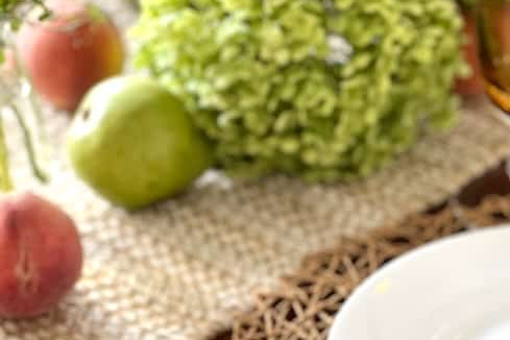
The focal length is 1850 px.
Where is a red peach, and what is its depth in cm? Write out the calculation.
Location: (70, 51)
Opposite edges: (38, 92), (102, 10)
Size in pixels = sqrt((102 - 38)^2 + (92 - 10)^2) = 104 px
True size: about 6.4 cm
Depth = focal length * true size / size in pixels = 1850 * 6.4 / 104 = 113.8 cm
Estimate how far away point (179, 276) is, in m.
1.016
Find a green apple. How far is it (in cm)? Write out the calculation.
Location: (136, 142)
Opposite edges: (76, 112), (199, 174)
Size in pixels = sqrt((199 - 76)^2 + (174 - 112)^2) = 138 px
True size: about 7.8 cm
Depth = focal length * true size / size in pixels = 1850 * 7.8 / 138 = 104.6 cm
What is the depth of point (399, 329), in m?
0.922
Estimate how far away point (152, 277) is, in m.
1.015
